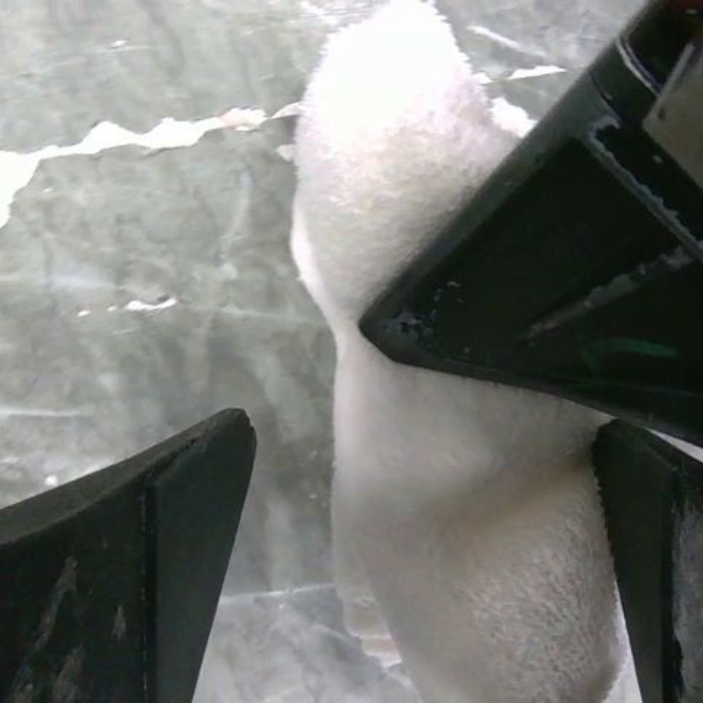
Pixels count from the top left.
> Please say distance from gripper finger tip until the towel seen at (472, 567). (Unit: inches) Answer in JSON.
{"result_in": 1.4}
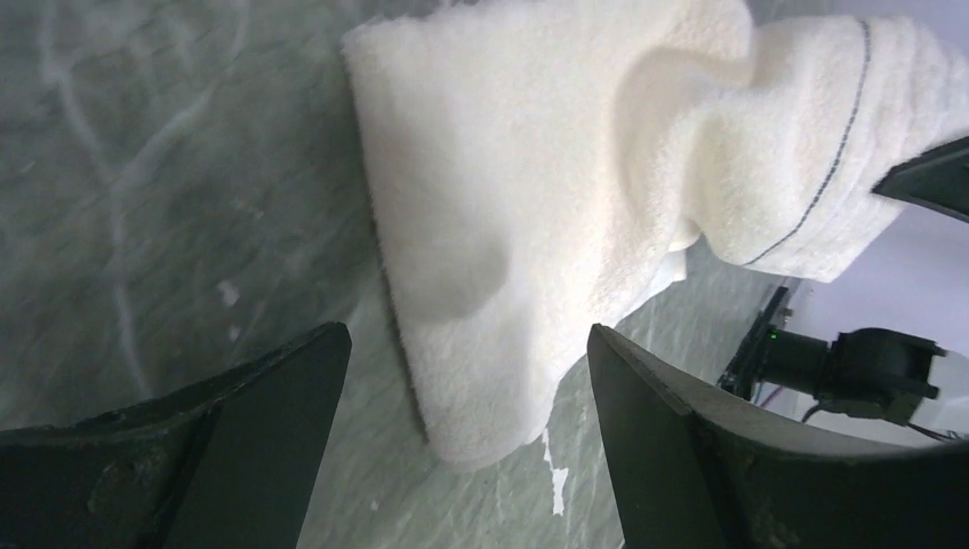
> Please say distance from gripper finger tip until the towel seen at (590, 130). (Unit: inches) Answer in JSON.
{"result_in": 4.2}
